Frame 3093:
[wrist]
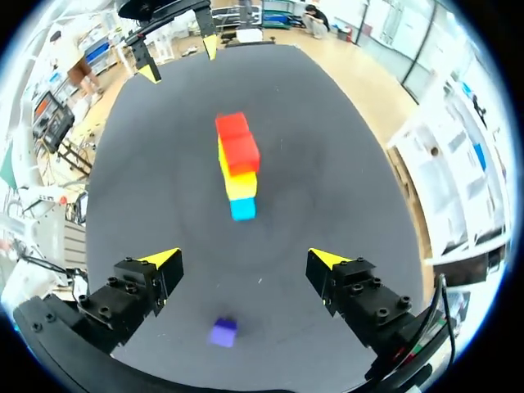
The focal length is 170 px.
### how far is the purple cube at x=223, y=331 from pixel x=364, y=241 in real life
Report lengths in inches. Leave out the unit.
9.9

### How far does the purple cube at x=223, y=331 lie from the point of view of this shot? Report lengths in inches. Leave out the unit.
6.5

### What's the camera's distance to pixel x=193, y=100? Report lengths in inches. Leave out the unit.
13.9

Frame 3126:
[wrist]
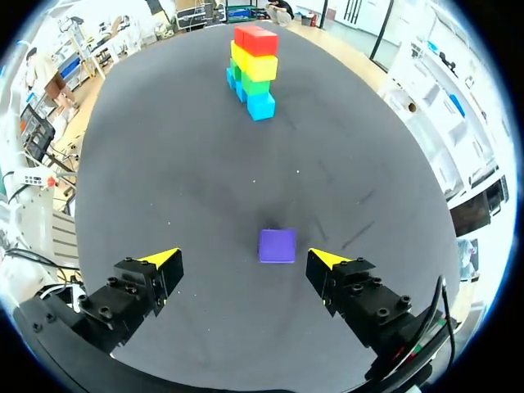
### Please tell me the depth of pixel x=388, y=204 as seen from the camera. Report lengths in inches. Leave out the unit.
7.4

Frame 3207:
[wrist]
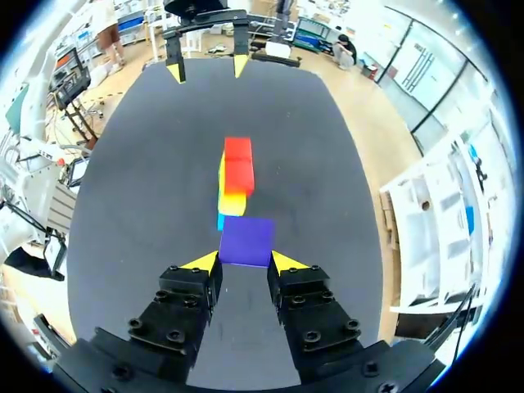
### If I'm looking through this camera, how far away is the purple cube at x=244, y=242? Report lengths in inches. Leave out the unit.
3.8

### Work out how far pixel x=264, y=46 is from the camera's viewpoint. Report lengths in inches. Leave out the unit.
75.8

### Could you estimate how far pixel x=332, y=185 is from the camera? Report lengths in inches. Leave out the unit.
13.2

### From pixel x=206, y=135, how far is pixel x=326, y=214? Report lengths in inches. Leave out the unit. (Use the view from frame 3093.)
10.0

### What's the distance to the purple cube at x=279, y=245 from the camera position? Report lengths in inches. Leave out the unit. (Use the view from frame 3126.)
5.6

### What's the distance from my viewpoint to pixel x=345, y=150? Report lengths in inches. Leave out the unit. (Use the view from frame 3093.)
11.6

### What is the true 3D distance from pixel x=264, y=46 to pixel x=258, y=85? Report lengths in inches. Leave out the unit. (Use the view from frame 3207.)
94.0

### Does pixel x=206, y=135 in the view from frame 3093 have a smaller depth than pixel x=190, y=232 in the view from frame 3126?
No

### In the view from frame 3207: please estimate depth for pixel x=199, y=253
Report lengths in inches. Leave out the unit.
9.8

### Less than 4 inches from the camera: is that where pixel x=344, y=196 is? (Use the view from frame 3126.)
No

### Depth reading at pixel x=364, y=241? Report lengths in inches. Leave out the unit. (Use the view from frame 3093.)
9.1

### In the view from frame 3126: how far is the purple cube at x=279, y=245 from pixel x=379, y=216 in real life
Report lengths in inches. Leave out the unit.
6.1

